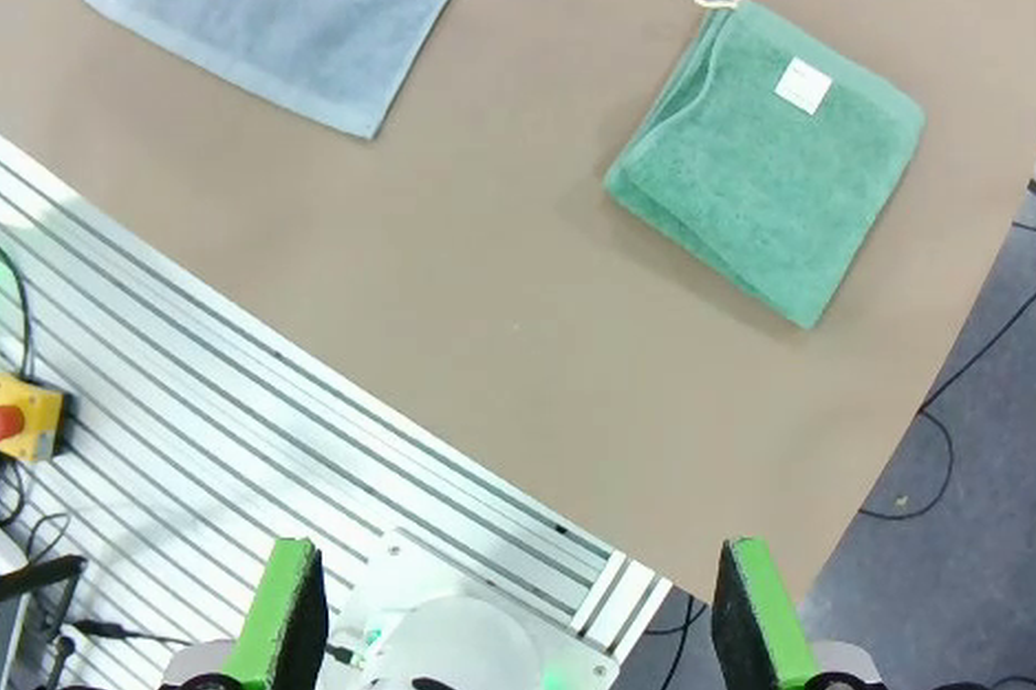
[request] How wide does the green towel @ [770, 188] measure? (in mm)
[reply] Somewhere near 169 millimetres.
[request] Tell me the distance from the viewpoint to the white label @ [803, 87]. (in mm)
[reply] Its depth is about 511 millimetres.
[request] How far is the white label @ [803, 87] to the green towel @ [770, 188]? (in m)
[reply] Best guess: 0.080 metres.
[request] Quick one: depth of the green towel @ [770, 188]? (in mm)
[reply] The camera is 506 millimetres from the green towel @ [770, 188].
